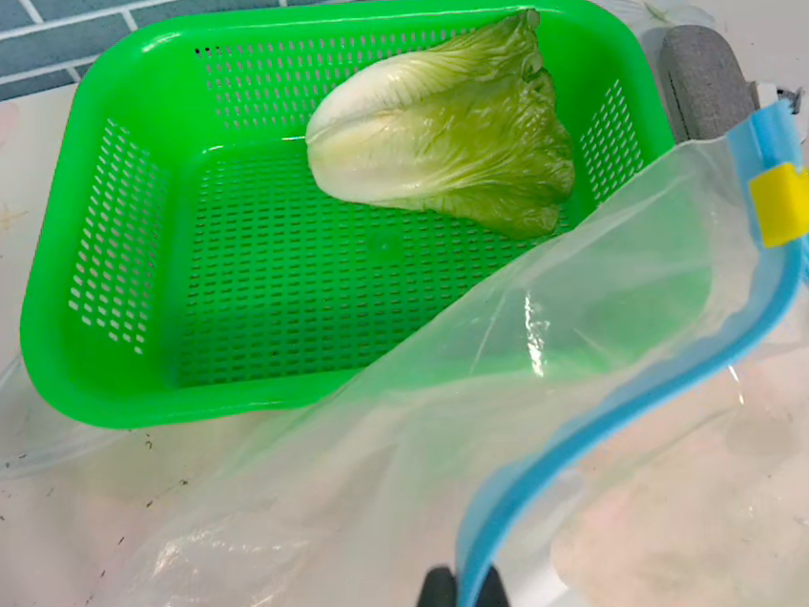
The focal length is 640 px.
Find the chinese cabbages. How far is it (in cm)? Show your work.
Location: (444, 136)
Endpoints: (315, 182), (558, 115)
Size in the image = √((558 - 315)² + (182 - 115)²) = 252 px
Physical size ≈ 16.5 cm
Distance from the camera = focal length · physical size / size in the image = 640 · 16.5 / 252 = 41.9 cm
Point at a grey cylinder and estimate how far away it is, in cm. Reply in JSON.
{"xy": [706, 82], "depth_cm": 49.8}
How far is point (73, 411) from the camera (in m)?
0.316
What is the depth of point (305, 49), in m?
0.452
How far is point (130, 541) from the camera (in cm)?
37.1
